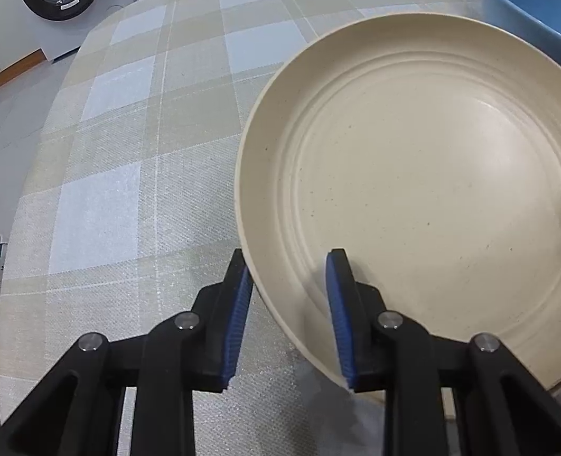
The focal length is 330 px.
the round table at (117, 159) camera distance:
0.270 meters
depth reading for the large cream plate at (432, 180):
0.175 meters
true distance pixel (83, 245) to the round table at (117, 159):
0.089 meters
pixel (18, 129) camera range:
1.386 meters
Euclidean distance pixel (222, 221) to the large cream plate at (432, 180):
0.141 meters
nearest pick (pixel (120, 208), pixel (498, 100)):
pixel (498, 100)
